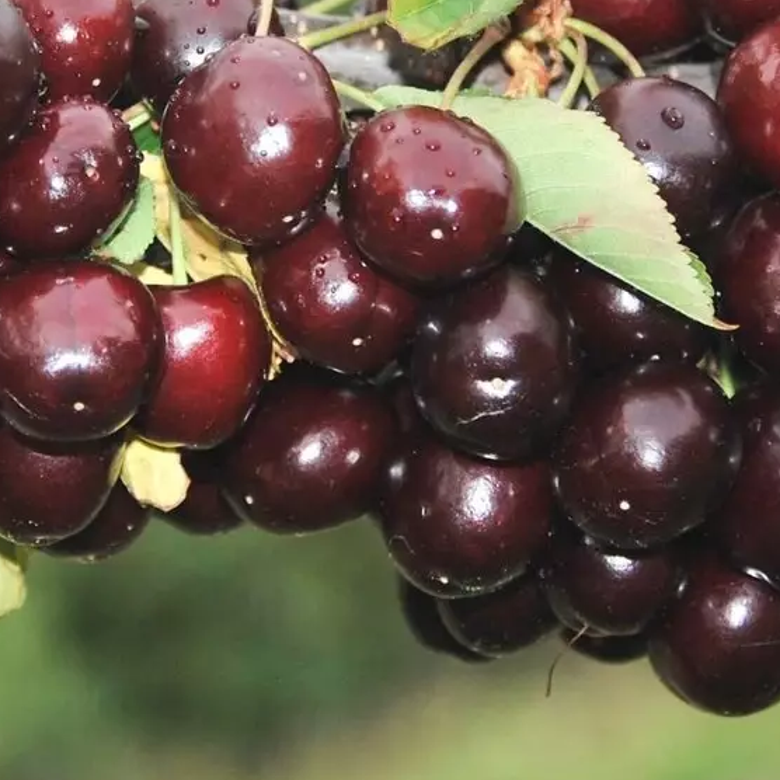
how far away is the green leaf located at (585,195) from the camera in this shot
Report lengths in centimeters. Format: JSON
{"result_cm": 36.2}
